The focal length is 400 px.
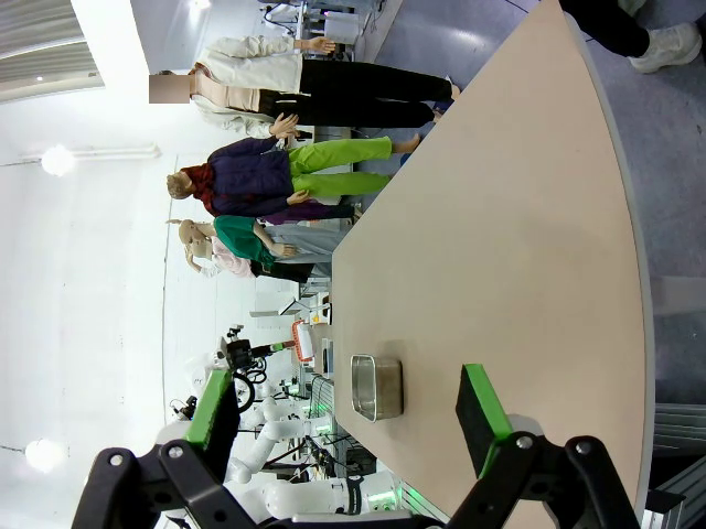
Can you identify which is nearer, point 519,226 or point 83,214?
point 519,226

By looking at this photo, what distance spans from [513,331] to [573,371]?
10.0 centimetres

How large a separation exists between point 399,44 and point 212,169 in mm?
1846

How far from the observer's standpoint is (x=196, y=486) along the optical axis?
0.257 feet

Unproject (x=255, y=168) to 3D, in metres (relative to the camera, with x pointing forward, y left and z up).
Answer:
(2.522, 0.648, 0.679)

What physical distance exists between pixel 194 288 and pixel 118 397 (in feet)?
5.66

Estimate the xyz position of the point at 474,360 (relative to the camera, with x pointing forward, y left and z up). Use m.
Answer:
(0.477, -0.151, -0.112)

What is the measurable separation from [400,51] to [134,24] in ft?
7.43

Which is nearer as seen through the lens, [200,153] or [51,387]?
[51,387]

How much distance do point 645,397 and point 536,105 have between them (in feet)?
0.97

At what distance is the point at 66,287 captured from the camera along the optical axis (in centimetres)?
414.2

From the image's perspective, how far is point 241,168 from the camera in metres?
2.51

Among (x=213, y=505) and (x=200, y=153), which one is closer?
(x=213, y=505)

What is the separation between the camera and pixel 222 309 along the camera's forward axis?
191.94 inches

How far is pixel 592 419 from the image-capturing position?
0.913ft

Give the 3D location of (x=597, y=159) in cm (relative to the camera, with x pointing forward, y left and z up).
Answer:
(28.5, -20.5, 9.4)

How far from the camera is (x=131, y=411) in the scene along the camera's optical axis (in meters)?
4.21

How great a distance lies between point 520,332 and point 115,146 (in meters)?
5.62

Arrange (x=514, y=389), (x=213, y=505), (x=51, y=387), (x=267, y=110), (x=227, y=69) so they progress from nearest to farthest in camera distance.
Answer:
(x=213, y=505) < (x=514, y=389) < (x=227, y=69) < (x=267, y=110) < (x=51, y=387)

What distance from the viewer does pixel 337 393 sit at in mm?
1300

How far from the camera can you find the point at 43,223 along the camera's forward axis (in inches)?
162.02

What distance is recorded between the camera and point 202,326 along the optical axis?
4750mm

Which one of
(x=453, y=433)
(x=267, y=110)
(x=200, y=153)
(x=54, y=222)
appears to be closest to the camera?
(x=453, y=433)
